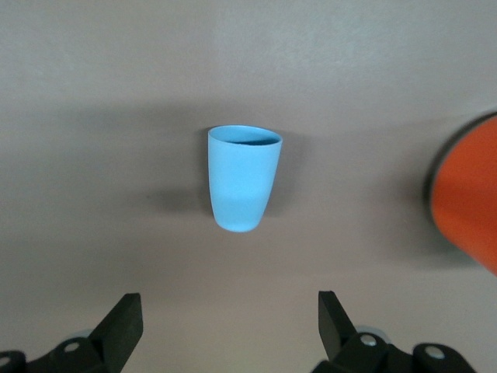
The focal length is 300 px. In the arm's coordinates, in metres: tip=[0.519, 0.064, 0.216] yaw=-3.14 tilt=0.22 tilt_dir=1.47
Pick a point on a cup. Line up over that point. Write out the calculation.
Cup: pixel (241, 178)
Spot straight below the gripper: (241, 197)
Error right in the image ≈ 0.001 m
Error up in the image ≈ 0.021 m
Image right, in the arm's axes = (cos(yaw), sin(yaw)) = (cos(-3.14), sin(-3.14)) = (-1.000, -0.002)
Image up, in the arm's axes = (-sin(yaw), cos(yaw)) = (0.002, -1.000)
Move = error right × image right + error up × image up = 0.001 × (-1.000, -0.002) + 0.021 × (0.002, -1.000) = (-0.001, -0.021) m
Target = tip + move = (0.519, 0.064) + (-0.001, -0.021) = (0.518, 0.043) m
Length of the move = √((-0.001)² + (-0.021)²) = 0.021 m
Lined up to begin with (within 0.02 m)? 0.021 ≥ 0.02, so no
